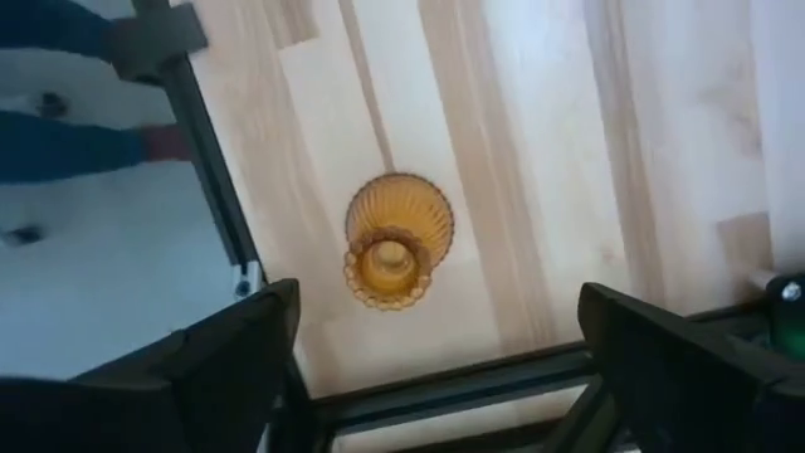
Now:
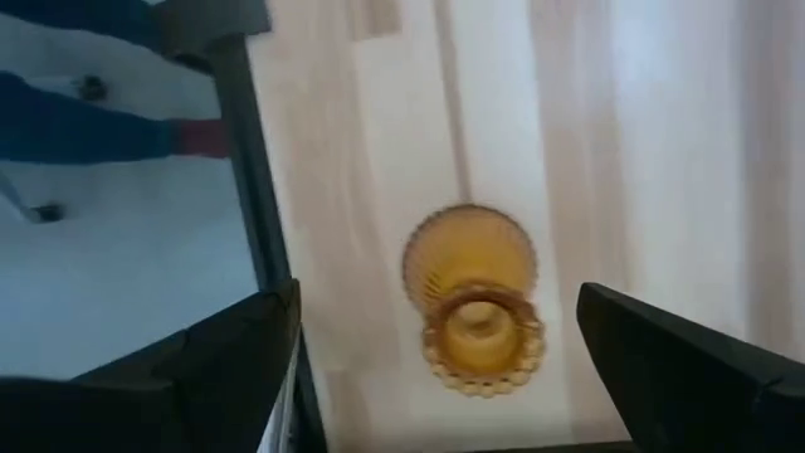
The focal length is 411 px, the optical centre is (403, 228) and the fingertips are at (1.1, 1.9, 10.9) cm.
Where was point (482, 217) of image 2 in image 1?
[403, 181]
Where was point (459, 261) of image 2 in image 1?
[387, 217]
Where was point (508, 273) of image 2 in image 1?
[424, 224]
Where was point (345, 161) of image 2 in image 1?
[287, 151]
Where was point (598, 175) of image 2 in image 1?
[492, 136]
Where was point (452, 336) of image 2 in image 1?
[370, 273]
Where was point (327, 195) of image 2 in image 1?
[277, 182]
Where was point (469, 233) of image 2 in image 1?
[394, 194]
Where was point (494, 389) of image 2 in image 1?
[402, 303]
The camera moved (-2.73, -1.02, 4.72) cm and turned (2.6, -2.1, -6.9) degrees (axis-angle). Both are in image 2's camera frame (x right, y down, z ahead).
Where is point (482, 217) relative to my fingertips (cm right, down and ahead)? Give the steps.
In image 1: (403, 181)
Lens distortion: small
Corrected for the turn = (403, 181) rotated by (-2.6, 2.1, 6.9) degrees = (423, 201)
Parallax in x = 423 − 482 = -59 px
Pixels from centre = 423 − 403 = 20 px
Depth = (focal length × move right − pixels from centre × move ahead) ÷ parallax = (411 × (-2.73) − 20 × 4.72) ÷ (-59) = (-1122.03 − 94.4) ÷ (-59) = -1216.43 ÷ (-59) = 20.6 cm
Right of the camera = (x − centre x) × depth ÷ focal length = (482 − 403) × 20.6 ÷ 411 = 4.0 cm
Down from the camera = (y − centre y) × depth ÷ focal length = (217 − 228) × 20.6 ÷ 411 = -0.6 cm
From the fingertips = (right, down, depth) − fingertips = (4.0, -0.6, 20.6) − (1.1, 1.9, 10.9) = (2.9, -2.5, 9.7) cm
Between the fingers? no
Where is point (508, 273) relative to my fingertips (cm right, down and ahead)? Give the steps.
In image 1: (424, 224)
Lens distortion: small
Corrected for the turn = (424, 224) rotated by (-2.6, 2.1, 6.9) degrees = (438, 246)
Parallax in x = 438 − 508 = -70 px
Pixels from centre = 438 − 403 = 35 px
Depth = (focal length × move right − pixels from centre × move ahead) ÷ parallax = (411 × (-2.73) − 35 × 4.72) ÷ (-70) = (-1122.03 − 165.2) ÷ (-70) = -1287.23 ÷ (-70) = 18.4 cm
Right of the camera = (x − centre x) × depth ÷ focal length = (508 − 403) × 18.4 ÷ 411 = 4.7 cm
Down from the camera = (y − centre y) × depth ÷ focal length = (273 − 228) × 18.4 ÷ 411 = 2.0 cm
From the fingertips = (right, down, depth) − fingertips = (4.7, 2.0, 18.4) − (1.1, 1.9, 10.9) = (3.6, 0.1, 7.5) cm
Between the fingers? no
